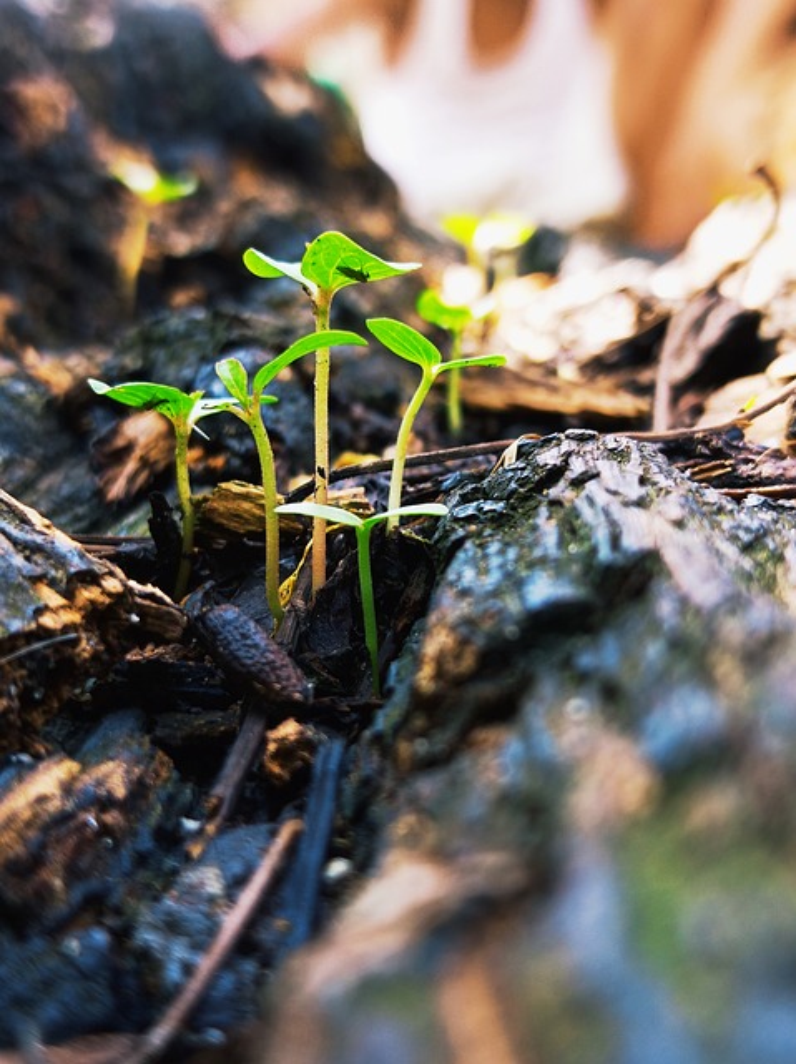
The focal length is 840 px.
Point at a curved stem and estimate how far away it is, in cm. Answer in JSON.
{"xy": [319, 443], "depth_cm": 12.8}
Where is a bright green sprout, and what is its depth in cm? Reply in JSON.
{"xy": [323, 288], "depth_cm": 12.2}
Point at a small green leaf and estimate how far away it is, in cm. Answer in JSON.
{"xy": [346, 263], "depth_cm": 11.6}
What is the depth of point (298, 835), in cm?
9.7
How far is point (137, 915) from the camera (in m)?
0.093
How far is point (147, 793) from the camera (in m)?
0.106
